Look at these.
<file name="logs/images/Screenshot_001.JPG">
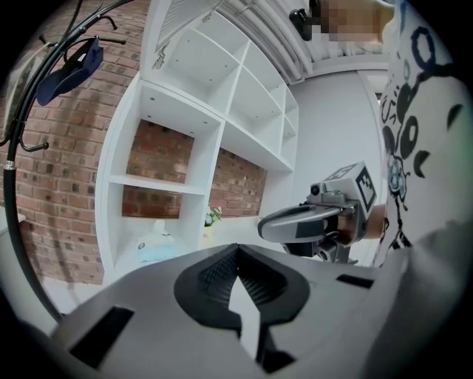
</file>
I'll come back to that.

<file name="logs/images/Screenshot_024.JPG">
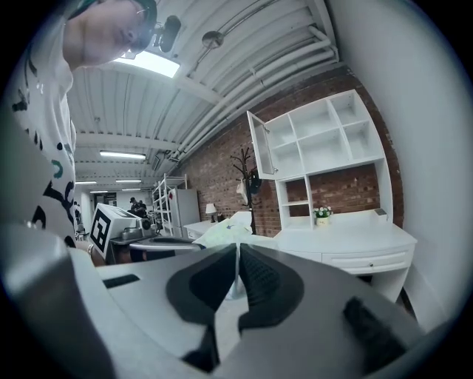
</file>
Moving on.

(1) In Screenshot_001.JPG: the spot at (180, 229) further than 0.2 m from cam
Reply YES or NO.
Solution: YES
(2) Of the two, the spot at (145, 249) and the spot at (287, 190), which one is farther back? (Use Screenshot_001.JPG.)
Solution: the spot at (287, 190)
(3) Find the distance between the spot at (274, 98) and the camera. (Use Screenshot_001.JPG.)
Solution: about 0.682 m
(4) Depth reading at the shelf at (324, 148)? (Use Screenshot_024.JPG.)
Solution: about 0.954 m
